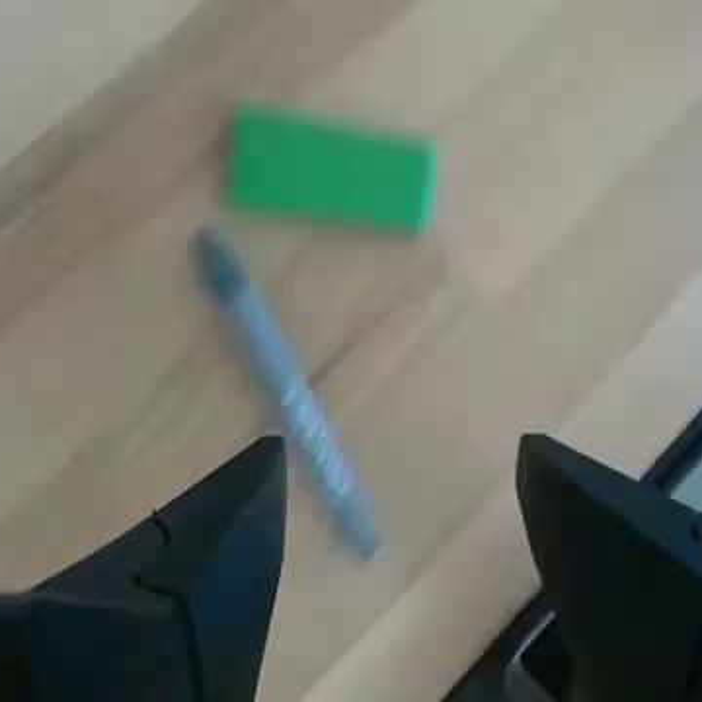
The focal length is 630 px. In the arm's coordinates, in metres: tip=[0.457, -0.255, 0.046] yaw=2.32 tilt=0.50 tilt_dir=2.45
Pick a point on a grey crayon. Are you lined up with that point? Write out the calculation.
Grey crayon: at (254, 328)
Where the gripper would land: (301, 390)
Offset right in the image ~ -0.010 m
Offset up in the image ~ 0.016 m
Image right, in the arm's axes = (cos(yaw), sin(yaw)) = (cos(2.32), sin(2.32)) = (-0.681, 0.732)
Image up, in the arm's axes = (-sin(yaw), cos(yaw)) = (-0.732, -0.681)
Move = offset right * image right + offset up * image up = -0.010 * (-0.681, 0.732) + 0.016 * (-0.732, -0.681) = (-0.005, -0.018) m
Target = tip + move = (0.457, -0.255) + (-0.005, -0.018) = (0.452, -0.273) m
Length of the move = sqrt((-0.005)**2 + (-0.018)**2) = 0.019 m
Lined up (within 0.02 m)? 0.019 < 0.02, so yes
